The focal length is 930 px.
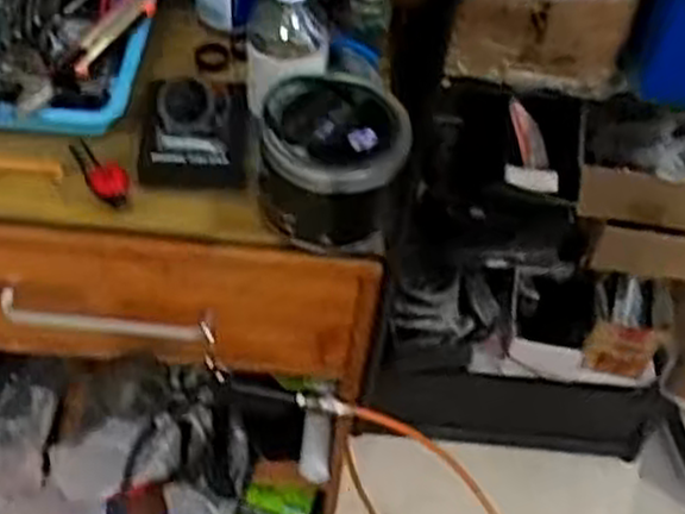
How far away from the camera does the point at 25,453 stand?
3.686 ft

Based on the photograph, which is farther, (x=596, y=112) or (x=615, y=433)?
(x=615, y=433)

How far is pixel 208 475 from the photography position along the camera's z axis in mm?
1126

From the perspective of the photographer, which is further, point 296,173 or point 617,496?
point 617,496

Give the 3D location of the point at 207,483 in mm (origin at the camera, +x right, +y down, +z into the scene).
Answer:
(-164, 275, 1123)

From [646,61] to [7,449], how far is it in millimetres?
869

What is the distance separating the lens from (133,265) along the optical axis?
849 millimetres

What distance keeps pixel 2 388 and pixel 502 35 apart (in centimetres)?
72.8

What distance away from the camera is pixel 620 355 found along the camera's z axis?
4.724 feet

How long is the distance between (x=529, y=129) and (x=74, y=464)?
2.265 feet

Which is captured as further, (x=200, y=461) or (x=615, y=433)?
(x=615, y=433)

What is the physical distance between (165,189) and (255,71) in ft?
0.440

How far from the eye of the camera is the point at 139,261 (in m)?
0.840

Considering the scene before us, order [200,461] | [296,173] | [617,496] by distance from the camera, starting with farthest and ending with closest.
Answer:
1. [617,496]
2. [200,461]
3. [296,173]

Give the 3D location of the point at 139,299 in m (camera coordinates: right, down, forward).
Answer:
(-0.190, 0.040, 0.867)

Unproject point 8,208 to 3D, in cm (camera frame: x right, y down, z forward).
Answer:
(-31.1, -4.5, 85.5)

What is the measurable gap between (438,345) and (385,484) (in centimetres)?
26.4

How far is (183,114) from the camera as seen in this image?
2.830 feet

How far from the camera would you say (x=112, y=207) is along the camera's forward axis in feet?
2.744

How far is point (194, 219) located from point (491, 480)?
92.0cm

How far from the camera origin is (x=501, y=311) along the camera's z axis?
57.72 inches

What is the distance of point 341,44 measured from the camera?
0.957 m

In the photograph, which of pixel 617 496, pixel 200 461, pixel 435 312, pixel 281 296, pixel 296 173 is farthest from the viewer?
pixel 617 496
